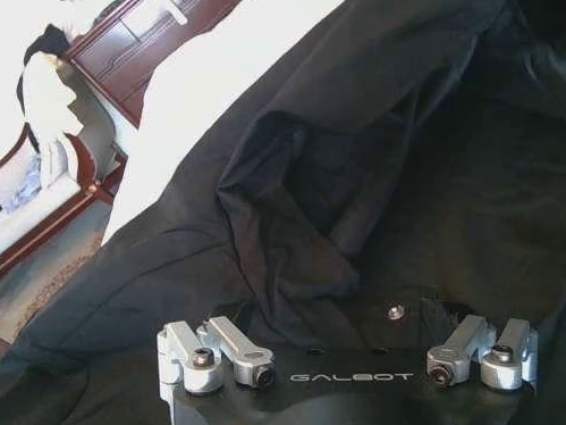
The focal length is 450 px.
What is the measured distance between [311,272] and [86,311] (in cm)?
13.3

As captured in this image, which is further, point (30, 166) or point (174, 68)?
point (30, 166)

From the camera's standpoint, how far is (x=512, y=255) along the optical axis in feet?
0.699

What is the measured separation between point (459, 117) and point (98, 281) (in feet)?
0.795

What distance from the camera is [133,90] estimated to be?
288.6 cm

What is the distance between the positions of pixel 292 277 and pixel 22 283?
351.8 centimetres

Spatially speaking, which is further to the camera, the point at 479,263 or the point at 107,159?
the point at 107,159

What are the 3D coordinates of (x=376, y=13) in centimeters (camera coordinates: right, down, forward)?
(4.4, -9.5, 20.9)

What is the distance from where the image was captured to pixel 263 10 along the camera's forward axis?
1.079 meters

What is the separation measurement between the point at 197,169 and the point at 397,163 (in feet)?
0.391

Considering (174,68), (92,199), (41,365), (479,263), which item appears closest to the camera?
(479,263)

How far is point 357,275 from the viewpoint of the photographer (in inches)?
9.44

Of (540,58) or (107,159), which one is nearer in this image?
(540,58)

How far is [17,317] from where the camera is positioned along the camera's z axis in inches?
108.21

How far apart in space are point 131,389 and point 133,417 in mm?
17

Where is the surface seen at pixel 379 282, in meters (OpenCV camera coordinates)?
(0.053, 0.038, 0.242)

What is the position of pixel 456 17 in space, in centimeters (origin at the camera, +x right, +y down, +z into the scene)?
(8.4, -9.4, 20.8)

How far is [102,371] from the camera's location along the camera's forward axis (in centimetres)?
26.8

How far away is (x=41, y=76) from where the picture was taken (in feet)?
8.209

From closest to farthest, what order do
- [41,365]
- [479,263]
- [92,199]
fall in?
[479,263]
[41,365]
[92,199]

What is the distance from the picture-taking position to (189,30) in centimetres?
276.8

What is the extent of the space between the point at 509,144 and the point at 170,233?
203 mm

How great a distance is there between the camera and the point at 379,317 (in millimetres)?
227
